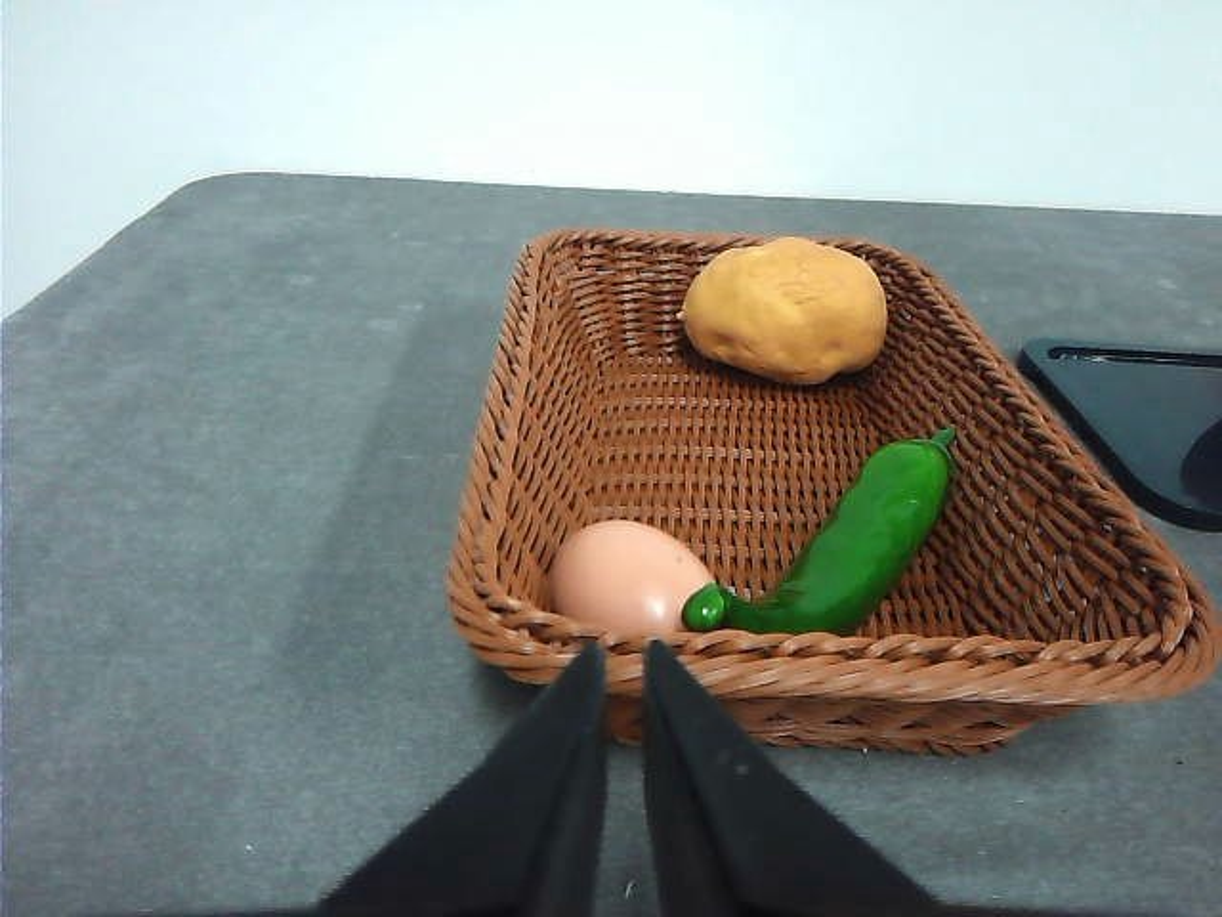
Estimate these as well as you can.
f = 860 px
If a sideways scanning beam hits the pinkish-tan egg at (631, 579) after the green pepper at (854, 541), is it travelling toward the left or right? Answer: Left
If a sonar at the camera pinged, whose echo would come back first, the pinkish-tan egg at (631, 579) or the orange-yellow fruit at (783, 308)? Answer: The pinkish-tan egg
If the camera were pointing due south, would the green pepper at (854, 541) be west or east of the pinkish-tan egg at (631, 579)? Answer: West
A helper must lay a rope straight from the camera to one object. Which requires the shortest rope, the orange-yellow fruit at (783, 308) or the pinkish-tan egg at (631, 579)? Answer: The pinkish-tan egg
